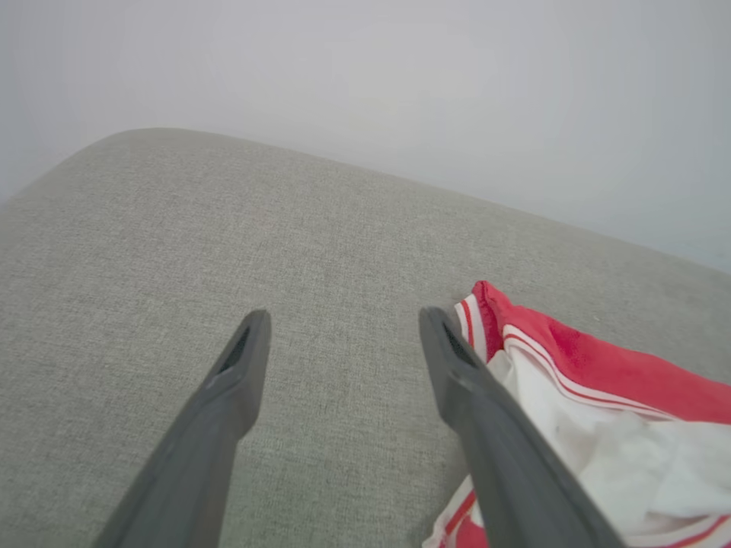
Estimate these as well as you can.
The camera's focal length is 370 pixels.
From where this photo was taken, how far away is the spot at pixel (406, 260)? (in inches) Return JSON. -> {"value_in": 11.2}
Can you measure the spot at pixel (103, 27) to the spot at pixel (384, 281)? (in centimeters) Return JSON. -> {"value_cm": 50.9}
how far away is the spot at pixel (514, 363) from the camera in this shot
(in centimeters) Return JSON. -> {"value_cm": 19.0}
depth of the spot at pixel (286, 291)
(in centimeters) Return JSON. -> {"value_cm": 23.6}
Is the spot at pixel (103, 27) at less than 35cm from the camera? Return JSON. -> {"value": false}
